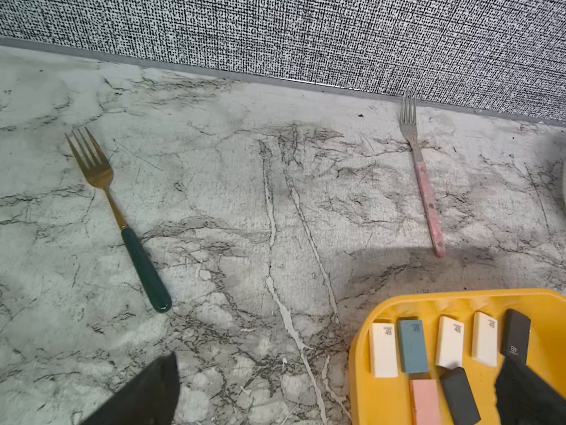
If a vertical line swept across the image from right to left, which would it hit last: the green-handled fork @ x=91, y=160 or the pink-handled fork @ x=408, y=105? the green-handled fork
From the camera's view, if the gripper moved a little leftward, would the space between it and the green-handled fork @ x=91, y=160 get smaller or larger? smaller
